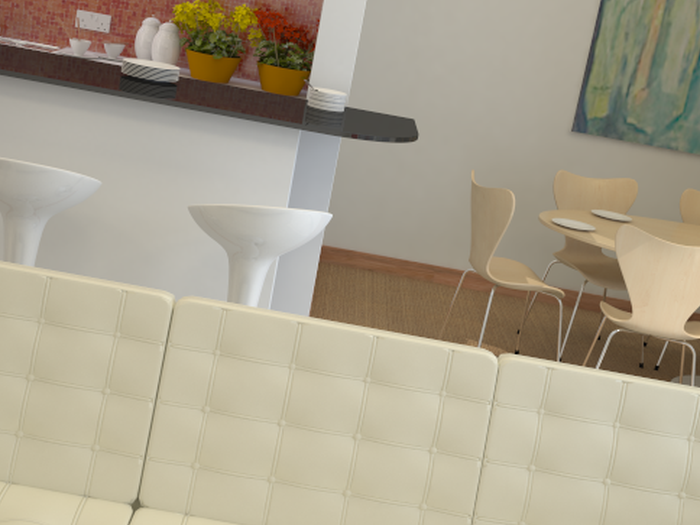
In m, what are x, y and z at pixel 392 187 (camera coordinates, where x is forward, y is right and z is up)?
(7.53, 0.25, 0.44)

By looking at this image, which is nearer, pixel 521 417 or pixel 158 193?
pixel 521 417

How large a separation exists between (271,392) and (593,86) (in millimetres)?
4807

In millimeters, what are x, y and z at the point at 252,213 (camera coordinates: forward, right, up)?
(3814, -292, 147)

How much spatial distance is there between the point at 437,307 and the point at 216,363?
4.15 m

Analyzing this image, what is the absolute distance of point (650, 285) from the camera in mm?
5443

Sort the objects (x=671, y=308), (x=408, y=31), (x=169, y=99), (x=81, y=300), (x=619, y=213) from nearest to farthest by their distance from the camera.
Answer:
1. (x=81, y=300)
2. (x=169, y=99)
3. (x=671, y=308)
4. (x=619, y=213)
5. (x=408, y=31)

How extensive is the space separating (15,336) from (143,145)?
1.48m

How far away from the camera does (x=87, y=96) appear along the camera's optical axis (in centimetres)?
431

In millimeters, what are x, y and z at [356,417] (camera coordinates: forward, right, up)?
(3023, 15, -365)

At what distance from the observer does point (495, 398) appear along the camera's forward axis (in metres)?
3.03

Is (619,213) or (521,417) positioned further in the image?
(619,213)

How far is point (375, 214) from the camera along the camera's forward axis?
7567 millimetres

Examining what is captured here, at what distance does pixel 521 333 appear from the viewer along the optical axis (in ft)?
21.1

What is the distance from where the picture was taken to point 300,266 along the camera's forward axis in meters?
5.09

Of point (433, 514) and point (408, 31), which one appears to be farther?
point (408, 31)

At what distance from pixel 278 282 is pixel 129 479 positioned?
7.12ft

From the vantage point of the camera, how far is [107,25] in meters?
7.32

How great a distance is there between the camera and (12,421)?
2.99 metres

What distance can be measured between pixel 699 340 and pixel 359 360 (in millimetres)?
4861

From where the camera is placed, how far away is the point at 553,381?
3044 millimetres

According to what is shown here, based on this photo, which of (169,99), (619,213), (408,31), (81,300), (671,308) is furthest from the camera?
(408,31)

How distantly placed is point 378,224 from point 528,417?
15.0 feet
